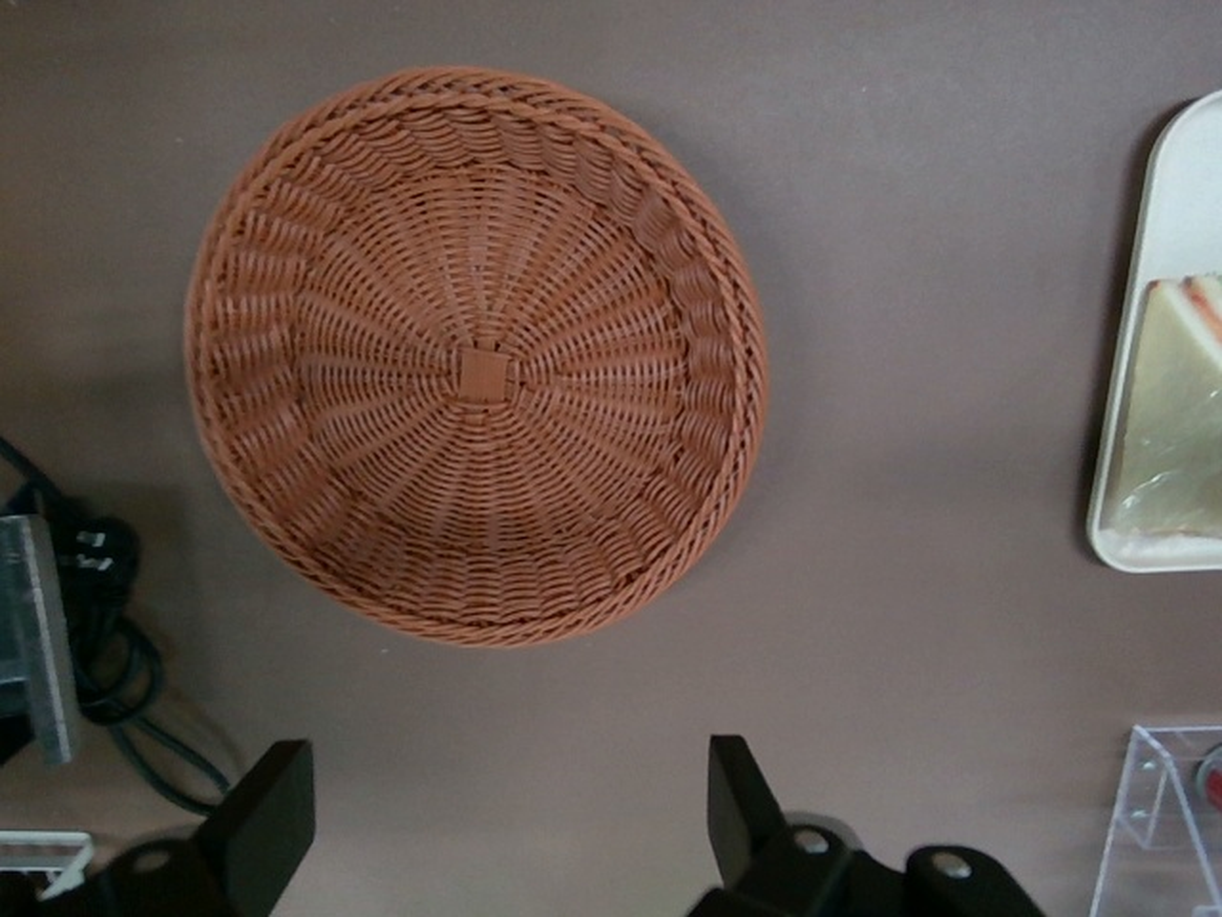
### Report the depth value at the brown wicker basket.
Depth: 40.6 centimetres.

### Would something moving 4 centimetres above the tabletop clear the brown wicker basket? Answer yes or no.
No.

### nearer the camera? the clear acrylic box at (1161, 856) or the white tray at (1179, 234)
That's the white tray.

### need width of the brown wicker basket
28.7 centimetres, roughly.

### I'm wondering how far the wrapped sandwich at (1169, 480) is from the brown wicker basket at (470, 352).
Around 41.1 centimetres, point to point.

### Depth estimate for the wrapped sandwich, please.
It's 43.2 centimetres away.

